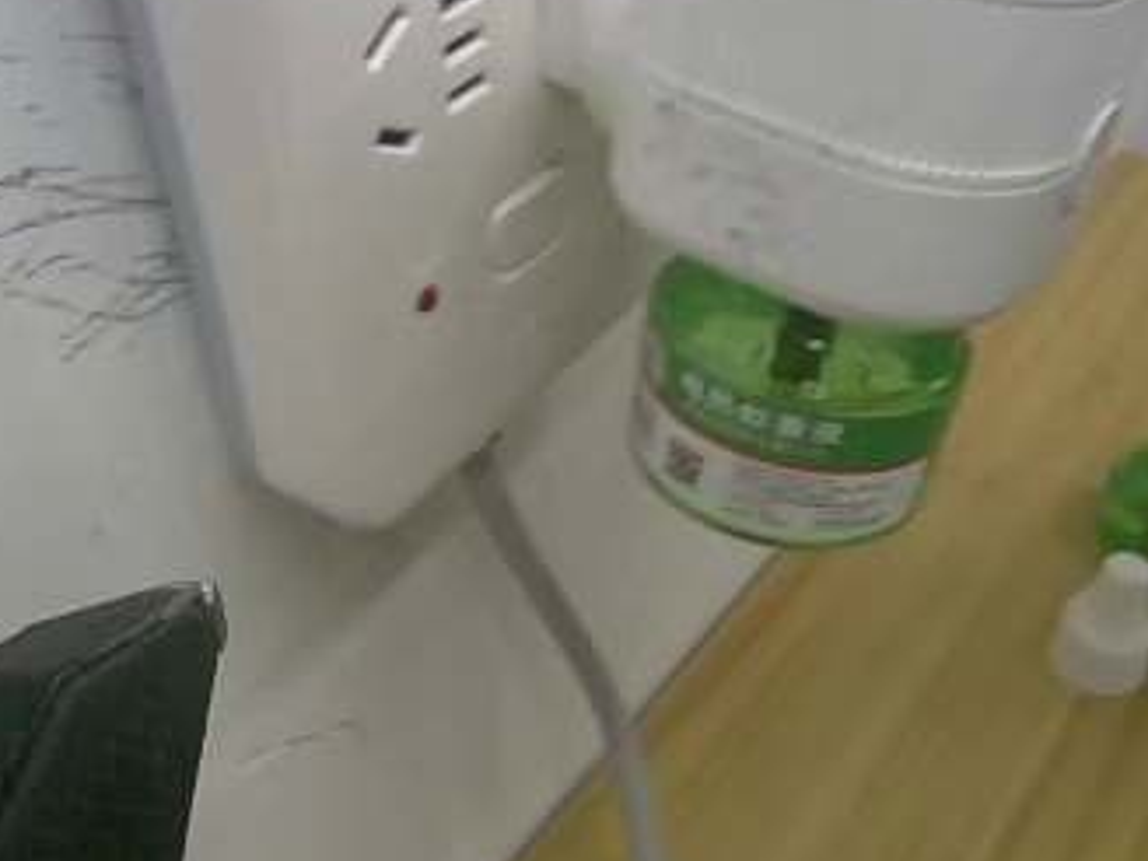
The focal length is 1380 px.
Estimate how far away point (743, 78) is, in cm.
14.9
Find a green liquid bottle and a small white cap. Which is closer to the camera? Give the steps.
Green liquid bottle: at (789, 421), depth ≈ 17.8 cm
Small white cap: at (1107, 631), depth ≈ 38.6 cm
Comparison: 17.8 < 38.6
Closer: green liquid bottle
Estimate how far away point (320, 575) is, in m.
0.23
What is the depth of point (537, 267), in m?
0.20
